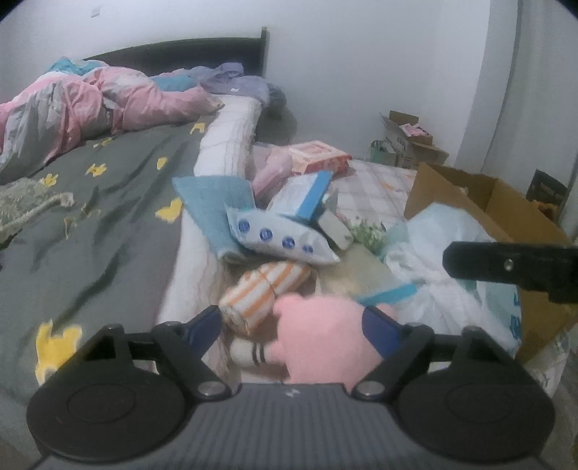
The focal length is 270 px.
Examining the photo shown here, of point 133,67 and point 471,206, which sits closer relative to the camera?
point 471,206

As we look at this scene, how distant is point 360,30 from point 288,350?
6.588 ft

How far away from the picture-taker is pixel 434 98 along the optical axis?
155.8 cm

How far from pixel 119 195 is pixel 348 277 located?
364 millimetres

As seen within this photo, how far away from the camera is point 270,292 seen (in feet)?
0.84

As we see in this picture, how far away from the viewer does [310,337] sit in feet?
0.65

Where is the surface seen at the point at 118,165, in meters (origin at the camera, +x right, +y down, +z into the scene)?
(-0.372, -0.172, 0.472)

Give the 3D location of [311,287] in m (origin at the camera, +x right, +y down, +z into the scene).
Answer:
(0.023, 0.048, 0.301)

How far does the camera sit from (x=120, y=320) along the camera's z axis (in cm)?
17.8

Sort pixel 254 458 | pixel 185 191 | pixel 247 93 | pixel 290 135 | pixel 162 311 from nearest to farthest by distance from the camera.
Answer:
pixel 254 458
pixel 162 311
pixel 185 191
pixel 247 93
pixel 290 135

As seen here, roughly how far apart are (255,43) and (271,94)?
420 millimetres

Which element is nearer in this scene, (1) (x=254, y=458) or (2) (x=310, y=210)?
(1) (x=254, y=458)

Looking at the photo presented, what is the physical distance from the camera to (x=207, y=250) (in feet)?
0.88

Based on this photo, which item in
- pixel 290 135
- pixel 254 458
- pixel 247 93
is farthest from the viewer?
pixel 290 135

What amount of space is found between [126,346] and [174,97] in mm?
887

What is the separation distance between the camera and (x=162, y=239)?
0.849 feet

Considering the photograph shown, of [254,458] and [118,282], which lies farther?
[118,282]

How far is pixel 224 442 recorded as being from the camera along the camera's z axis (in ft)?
0.13

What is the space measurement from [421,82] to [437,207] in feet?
6.28

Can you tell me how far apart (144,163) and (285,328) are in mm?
455

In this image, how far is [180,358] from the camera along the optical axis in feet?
0.24

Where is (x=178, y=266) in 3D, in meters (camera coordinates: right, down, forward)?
(-0.106, 0.021, 0.236)

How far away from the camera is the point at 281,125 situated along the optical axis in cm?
183.9
